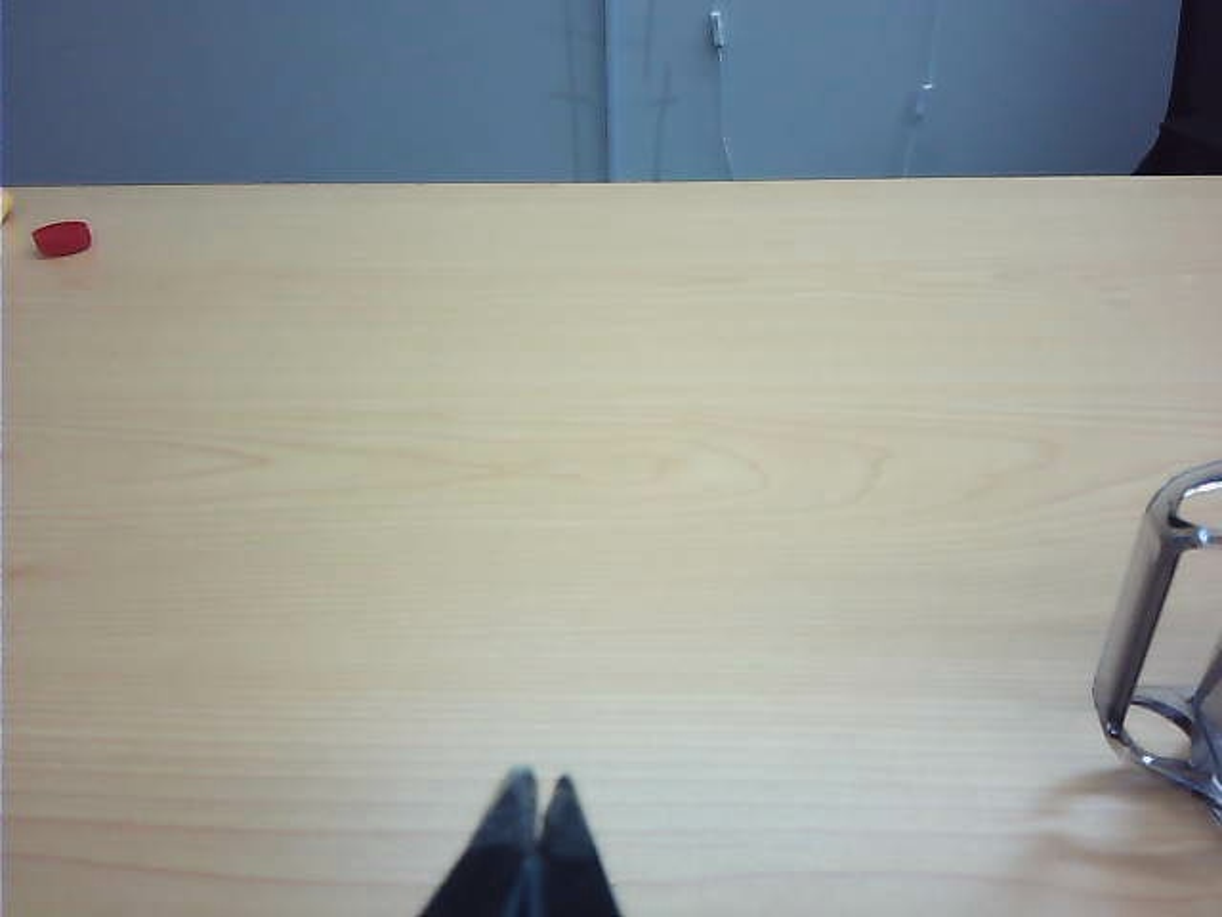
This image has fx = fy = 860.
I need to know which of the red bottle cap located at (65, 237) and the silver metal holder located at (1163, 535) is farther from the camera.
red bottle cap
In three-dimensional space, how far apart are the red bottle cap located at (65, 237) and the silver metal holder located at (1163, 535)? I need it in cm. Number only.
65.3
